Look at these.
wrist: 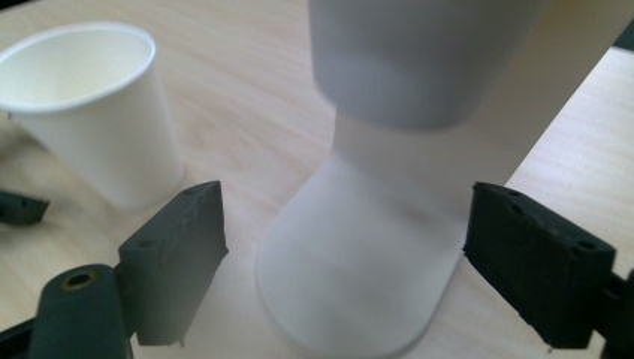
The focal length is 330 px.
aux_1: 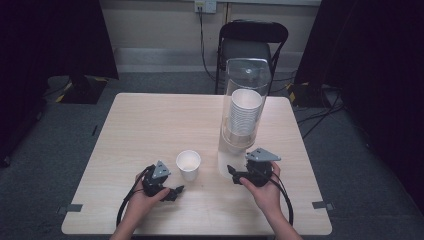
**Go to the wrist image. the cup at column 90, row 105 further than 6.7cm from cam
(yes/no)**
Yes.

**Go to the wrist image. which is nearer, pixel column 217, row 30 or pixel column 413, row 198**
Measured from the camera, the closer of pixel column 217, row 30 and pixel column 413, row 198 is pixel column 413, row 198.

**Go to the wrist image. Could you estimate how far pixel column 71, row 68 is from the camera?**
The distance between the lens and pixel column 71, row 68 is 19.3cm.

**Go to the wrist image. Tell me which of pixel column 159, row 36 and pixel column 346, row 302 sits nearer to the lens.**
From the camera's viewpoint, the closer of pixel column 159, row 36 and pixel column 346, row 302 is pixel column 346, row 302.

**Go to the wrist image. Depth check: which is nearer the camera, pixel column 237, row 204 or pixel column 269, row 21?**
Pixel column 237, row 204 and pixel column 269, row 21 differ in depth, and the closer of them is pixel column 237, row 204.

